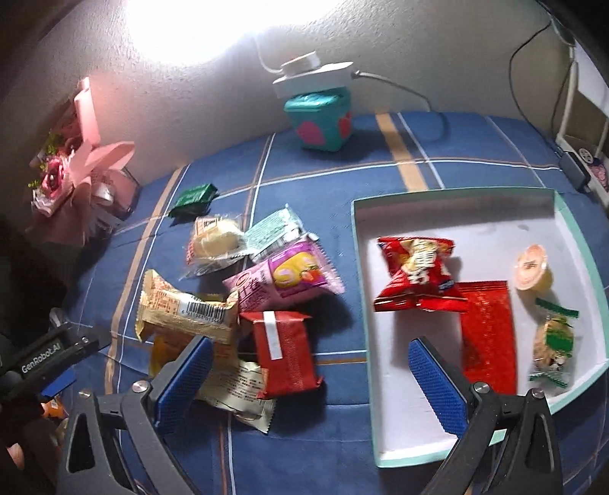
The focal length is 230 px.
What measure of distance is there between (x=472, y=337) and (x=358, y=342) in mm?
99

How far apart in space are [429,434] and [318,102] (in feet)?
1.236

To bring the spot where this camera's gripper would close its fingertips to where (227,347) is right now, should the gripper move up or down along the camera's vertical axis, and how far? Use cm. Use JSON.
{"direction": "down", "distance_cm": 2.7}

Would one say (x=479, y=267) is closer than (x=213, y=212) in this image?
Yes

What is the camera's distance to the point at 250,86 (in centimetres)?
30.7

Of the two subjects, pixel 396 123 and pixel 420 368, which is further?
pixel 396 123

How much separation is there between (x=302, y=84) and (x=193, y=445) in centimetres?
45.9

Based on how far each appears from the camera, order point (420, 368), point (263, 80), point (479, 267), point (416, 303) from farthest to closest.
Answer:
point (263, 80) > point (479, 267) > point (416, 303) > point (420, 368)

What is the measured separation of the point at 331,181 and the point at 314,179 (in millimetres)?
24

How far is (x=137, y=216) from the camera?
0.406 meters

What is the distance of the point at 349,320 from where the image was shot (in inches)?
7.84

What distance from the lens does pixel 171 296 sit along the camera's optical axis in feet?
0.537

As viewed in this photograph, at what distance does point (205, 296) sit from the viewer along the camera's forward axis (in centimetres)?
22.9

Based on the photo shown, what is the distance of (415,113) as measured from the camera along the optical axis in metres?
0.332

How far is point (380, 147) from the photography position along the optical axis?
29.8 cm

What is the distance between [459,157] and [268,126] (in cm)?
33.8

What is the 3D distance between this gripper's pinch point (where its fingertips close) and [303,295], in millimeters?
66

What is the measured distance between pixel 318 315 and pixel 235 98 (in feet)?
1.284

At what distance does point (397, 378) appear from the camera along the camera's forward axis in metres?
0.163

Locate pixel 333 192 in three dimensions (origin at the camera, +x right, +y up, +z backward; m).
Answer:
(0.031, 0.091, -0.273)

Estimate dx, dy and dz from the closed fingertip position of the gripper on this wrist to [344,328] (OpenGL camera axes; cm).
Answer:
(3.0, -1.6, -6.7)

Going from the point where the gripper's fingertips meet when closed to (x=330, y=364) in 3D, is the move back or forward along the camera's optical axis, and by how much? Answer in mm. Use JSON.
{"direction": "forward", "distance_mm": 55}

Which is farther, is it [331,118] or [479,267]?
[331,118]

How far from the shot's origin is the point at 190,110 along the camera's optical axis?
1.085 ft

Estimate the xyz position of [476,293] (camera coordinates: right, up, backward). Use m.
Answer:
(0.146, -0.022, -0.165)

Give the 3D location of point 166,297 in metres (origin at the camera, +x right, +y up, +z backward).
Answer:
(-0.114, -0.023, -0.162)

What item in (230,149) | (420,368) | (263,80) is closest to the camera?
(420,368)
